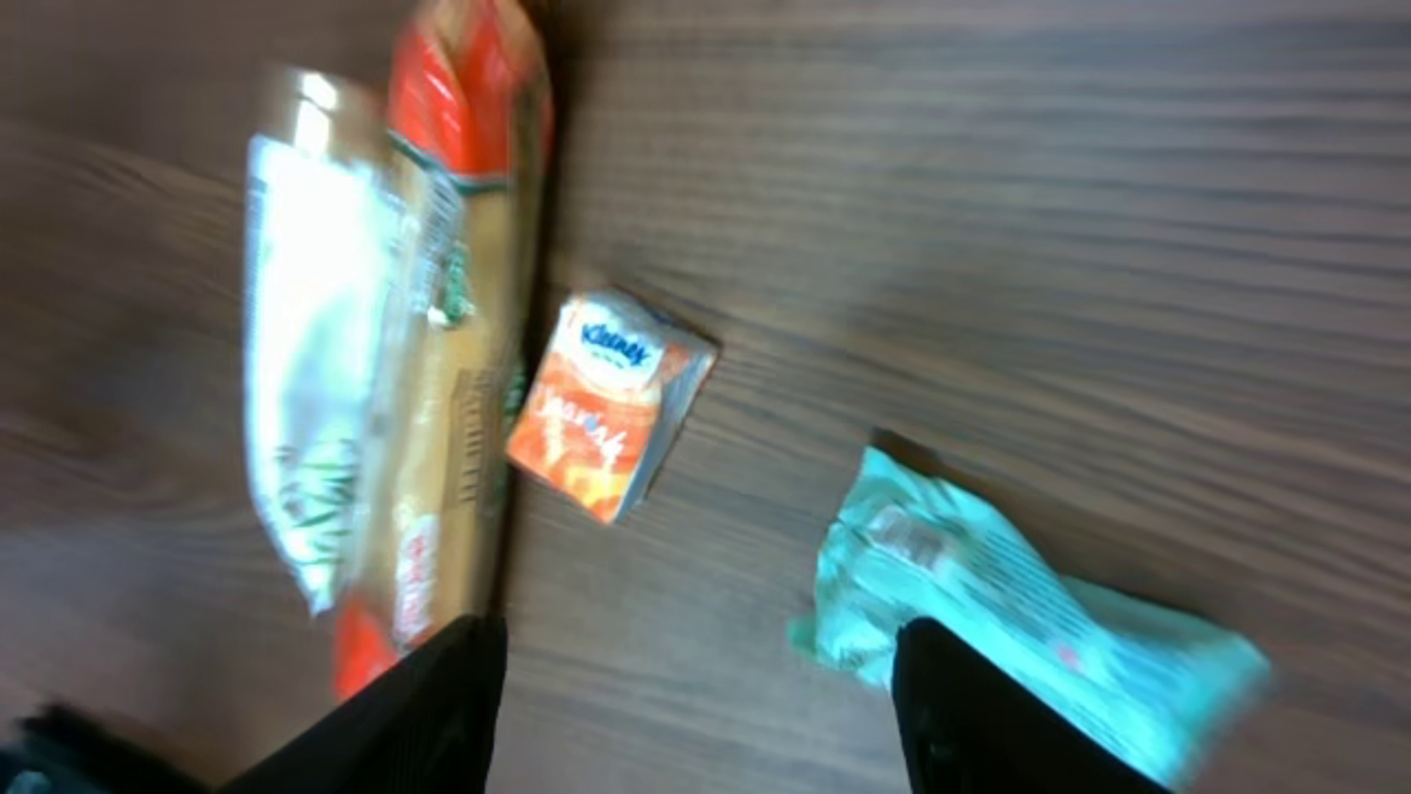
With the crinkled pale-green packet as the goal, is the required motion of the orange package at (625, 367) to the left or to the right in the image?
right
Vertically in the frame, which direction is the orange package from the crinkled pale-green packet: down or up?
up
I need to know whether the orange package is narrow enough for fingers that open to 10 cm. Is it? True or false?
true
